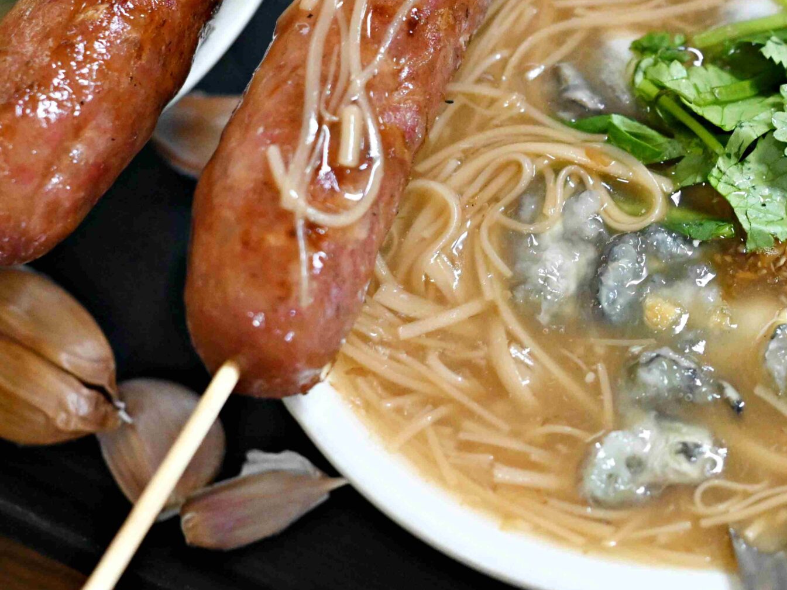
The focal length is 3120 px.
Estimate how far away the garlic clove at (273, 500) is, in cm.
53.7
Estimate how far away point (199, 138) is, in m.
0.569
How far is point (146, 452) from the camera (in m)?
0.534
